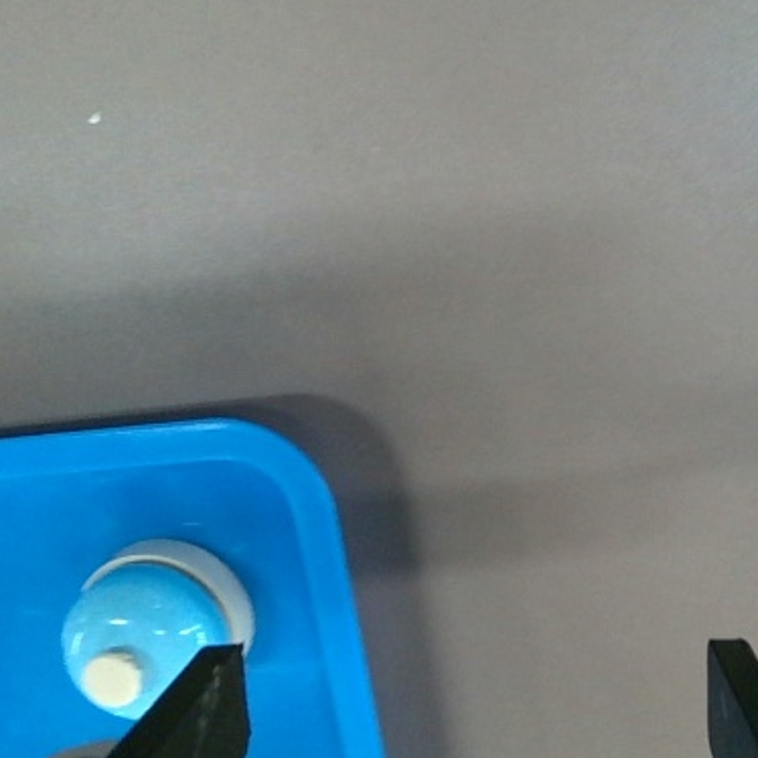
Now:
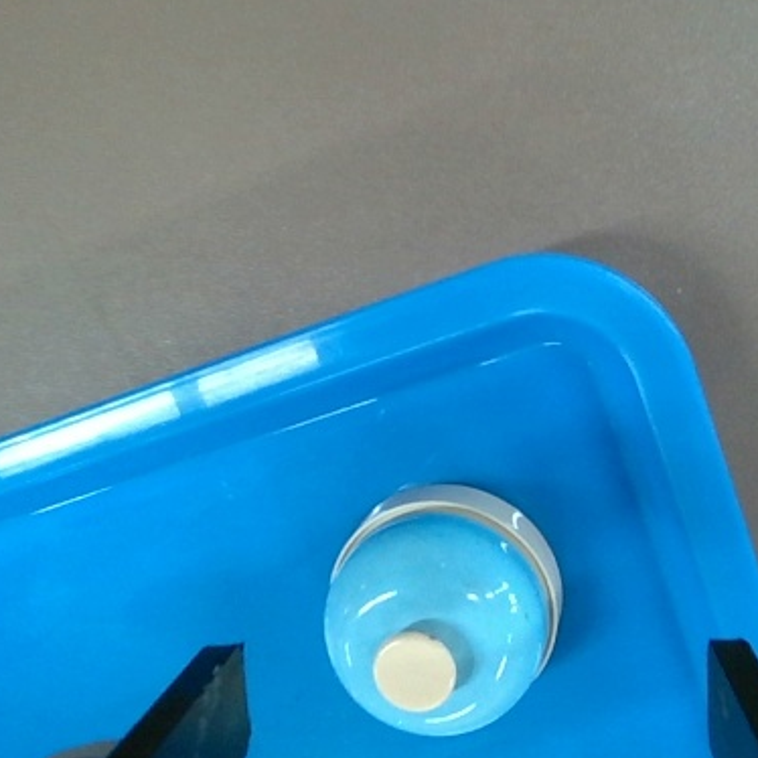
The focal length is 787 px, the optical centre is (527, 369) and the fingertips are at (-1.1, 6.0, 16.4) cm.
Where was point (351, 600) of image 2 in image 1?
[82, 619]
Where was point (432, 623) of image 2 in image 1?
[131, 648]
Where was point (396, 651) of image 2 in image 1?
[102, 663]
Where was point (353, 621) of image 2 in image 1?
[80, 634]
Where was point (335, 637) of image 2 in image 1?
[67, 641]
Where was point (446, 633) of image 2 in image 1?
[140, 656]
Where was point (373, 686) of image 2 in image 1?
[84, 683]
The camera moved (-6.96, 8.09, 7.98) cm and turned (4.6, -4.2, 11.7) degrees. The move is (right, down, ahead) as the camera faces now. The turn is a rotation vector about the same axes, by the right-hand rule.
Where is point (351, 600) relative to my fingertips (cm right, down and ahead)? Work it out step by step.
Same point in image 1: (82, 619)
Lens distortion: small
Corrected for the turn = (82, 619) rotated by (-4.6, 4.2, -11.7) degrees = (207, 760)
Parallax in y = 760 - 600 = 160 px
Pixels from centre = 760 - 369 = 391 px
Depth = (focal length * move down - pixels from centre * move ahead) / parallax = (787 * 8.09 - 391 * 7.98) / 160 = (6366.83 - 3120.18) / 160 = 3246.65 / 160 = 20.3 cm
Right of the camera = (x - centre x) * depth / focal length = (351 - 527) * 20.3 / 787 = -4.5 cm
Down from the camera = (y - centre y) * depth / focal length = (600 - 369) * 20.3 / 787 = 6.0 cm
From the fingertips = (right, down, depth) - fingertips = (-4.5, 6.0, 20.3) - (-1.1, 6.0, 16.4) = (-3.4, 0.0, 3.9) cm
Between the fingers? no
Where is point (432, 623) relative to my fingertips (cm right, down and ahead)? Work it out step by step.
Same point in image 1: (131, 648)
Lens distortion: small
Corrected for the turn = (131, 648) rotated by (-4.6, 4.2, -11.7) degrees = (258, 781)
Parallax in x = 258 - 432 = -174 px
Pixels from centre = 258 - 527 = -269 px
Depth = (focal length * move right - pixels from centre * move ahead) / parallax = (787 * (-6.96) - (-269) * 7.98) / (-174) = (-5477.52 - (-2146.62)) / (-174) = -3330.9 / (-174) = 19.1 cm
Right of the camera = (x - centre x) * depth / focal length = (432 - 527) * 19.1 / 787 = -2.3 cm
Down from the camera = (y - centre y) * depth / focal length = (623 - 369) * 19.1 / 787 = 6.2 cm
From the fingertips = (right, down, depth) - fingertips = (-2.3, 6.2, 19.1) - (-1.1, 6.0, 16.4) = (-1.2, 0.2, 2.7) cm
Between the fingers? no
